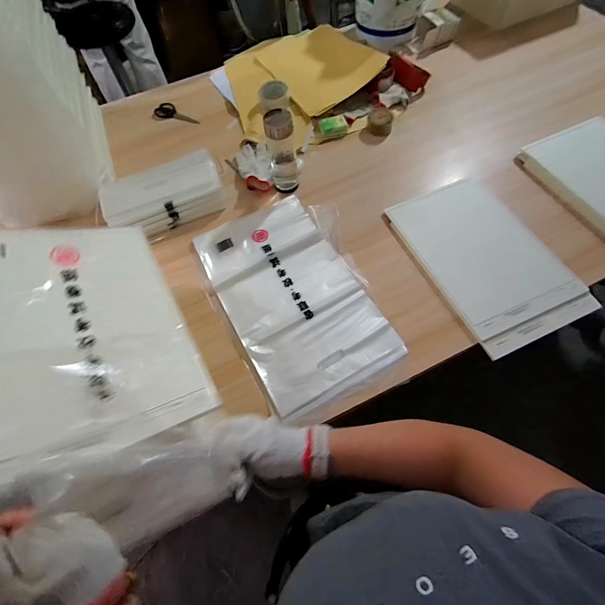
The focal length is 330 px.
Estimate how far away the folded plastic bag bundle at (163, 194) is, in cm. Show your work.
Endpoints: (103, 220), (220, 177)
Real size ≈ 31.3 cm
Size in pixels = sqrt((220 - 103)^2 + (220 - 177)^2) = 125 px
Depth = focal length * real size / size in pixels = 330 * 31.3 / 125 = 82.6 cm
